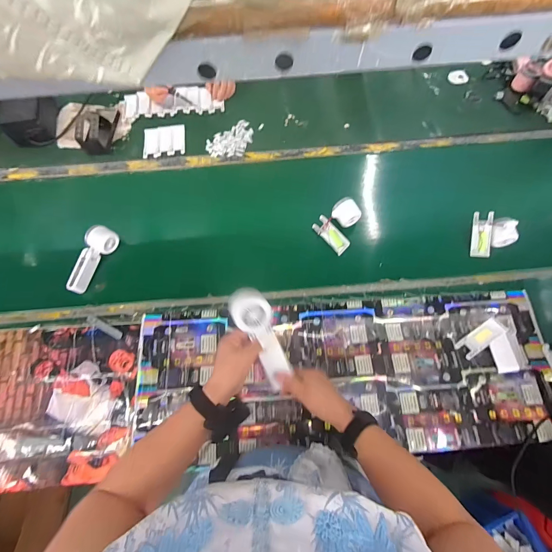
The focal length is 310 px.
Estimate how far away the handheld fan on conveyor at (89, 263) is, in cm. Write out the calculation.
Opposite edges: (106, 227), (81, 294)
Actual size ≈ 17.7 cm
Apparent size = √((106 − 81)² + (294 − 227)²) = 72 px
Depth = focal length × actual size / apparent size = 310 × 17.7 / 72 = 76.2 cm
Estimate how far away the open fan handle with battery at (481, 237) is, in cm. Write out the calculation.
Opposite edges: (478, 212), (474, 257)
Actual size ≈ 11.2 cm
Apparent size = √((478 − 474)² + (257 − 212)²) = 45 px
Depth = focal length × actual size / apparent size = 310 × 11.2 / 45 = 77.2 cm
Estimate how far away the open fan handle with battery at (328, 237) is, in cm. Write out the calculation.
Opposite edges: (319, 218), (348, 247)
Actual size ≈ 10.5 cm
Apparent size = √((348 − 319)² + (247 − 218)²) = 41 px
Depth = focal length × actual size / apparent size = 310 × 10.5 / 41 = 79.4 cm
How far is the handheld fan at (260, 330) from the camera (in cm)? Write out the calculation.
Opposite edges: (238, 289), (288, 374)
Actual size ≈ 15.5 cm
Apparent size = √((288 − 238)² + (374 − 289)²) = 99 px
Depth = focal length × actual size / apparent size = 310 × 15.5 / 99 = 48.5 cm
